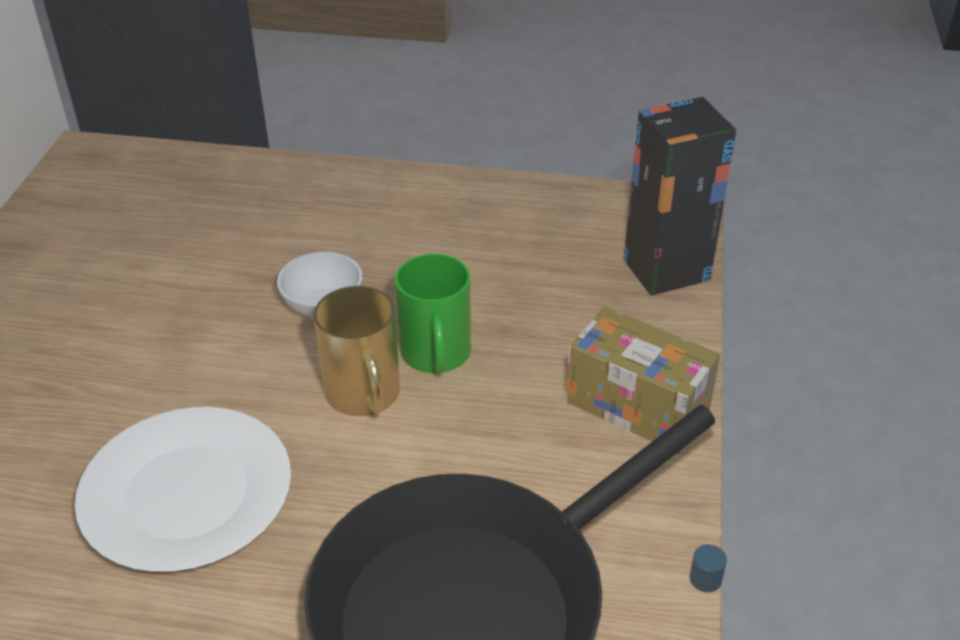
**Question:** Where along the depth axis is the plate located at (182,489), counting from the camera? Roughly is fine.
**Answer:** approx. 1035 millimetres

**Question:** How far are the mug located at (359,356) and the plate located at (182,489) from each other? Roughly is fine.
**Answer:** approx. 203 millimetres

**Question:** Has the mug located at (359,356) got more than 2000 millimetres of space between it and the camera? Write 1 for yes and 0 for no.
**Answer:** 0

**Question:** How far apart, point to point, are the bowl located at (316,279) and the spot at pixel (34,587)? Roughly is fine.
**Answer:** approx. 446 millimetres

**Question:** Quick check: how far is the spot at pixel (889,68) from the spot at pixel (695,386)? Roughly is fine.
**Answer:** approx. 2826 millimetres

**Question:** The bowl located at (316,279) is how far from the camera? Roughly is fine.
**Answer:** approx. 1249 millimetres

